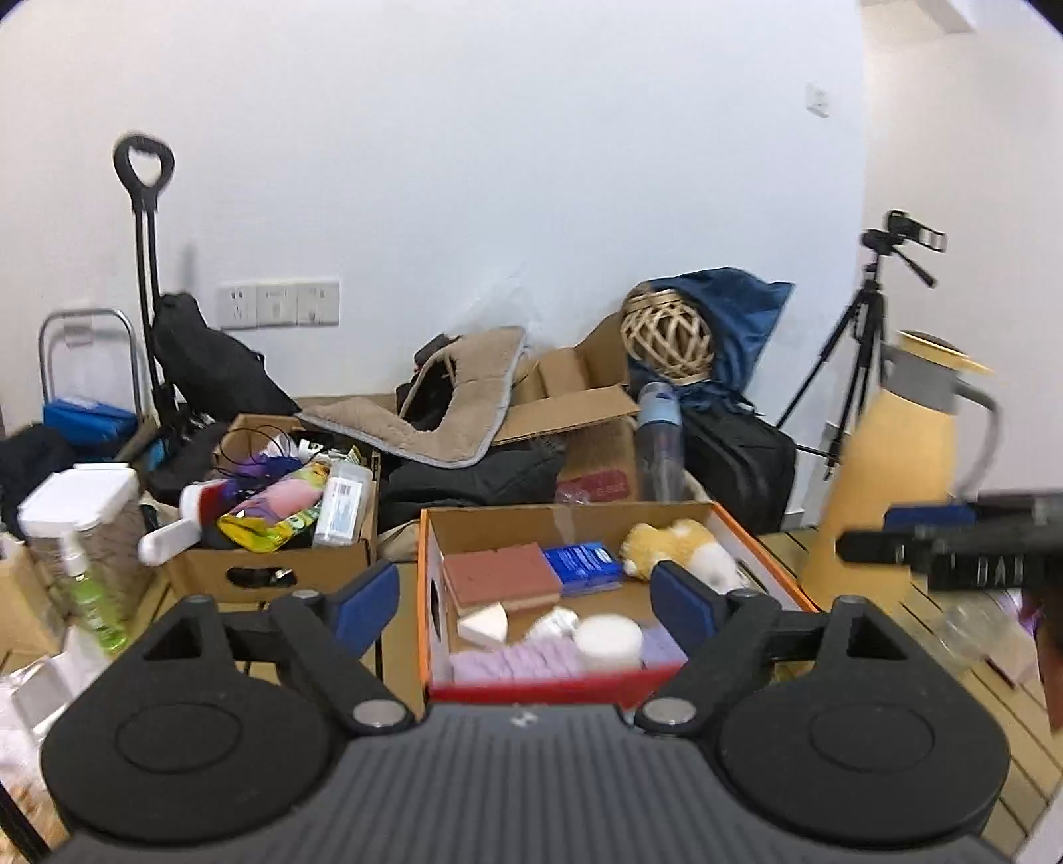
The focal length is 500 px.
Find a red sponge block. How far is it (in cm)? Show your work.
Location: (502, 575)
Edges: (446, 588), (555, 573)
Span in pixels = sqrt((555 - 446)^2 + (588 - 573)^2) = 110 px
Real span ≈ 10.5 cm
Depth = focal length * real span / span in pixels = 500 * 10.5 / 110 = 47.7 cm
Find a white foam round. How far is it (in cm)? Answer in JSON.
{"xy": [608, 642], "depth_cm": 37.5}
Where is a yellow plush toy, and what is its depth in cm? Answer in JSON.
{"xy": [672, 542], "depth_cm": 49.6}
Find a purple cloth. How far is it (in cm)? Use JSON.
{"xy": [505, 662], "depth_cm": 34.7}
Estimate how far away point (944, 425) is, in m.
0.359
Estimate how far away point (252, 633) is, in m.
0.082
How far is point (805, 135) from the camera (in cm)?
98.0
